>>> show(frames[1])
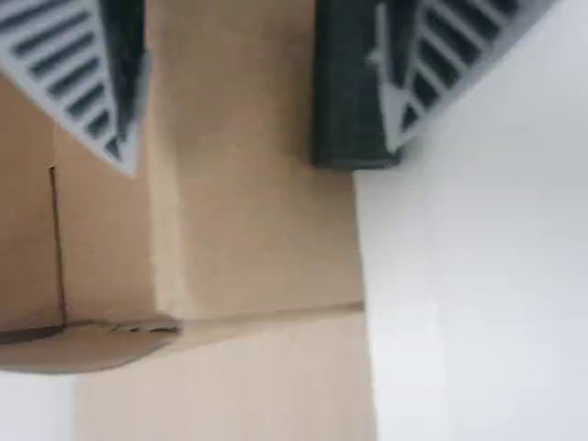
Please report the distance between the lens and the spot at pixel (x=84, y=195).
About 0.15 m.
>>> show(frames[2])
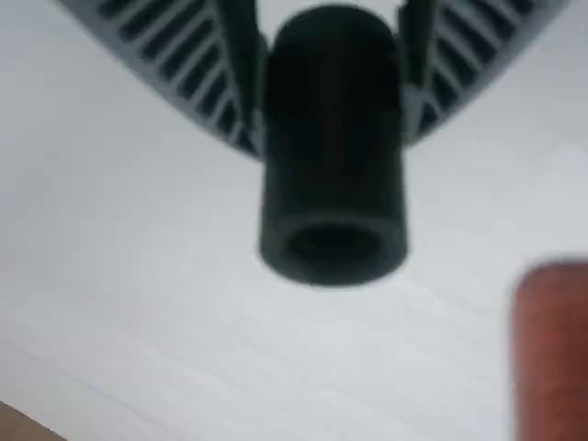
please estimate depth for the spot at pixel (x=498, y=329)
About 0.23 m.
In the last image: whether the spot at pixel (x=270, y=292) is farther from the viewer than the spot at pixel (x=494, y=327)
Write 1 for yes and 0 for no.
1
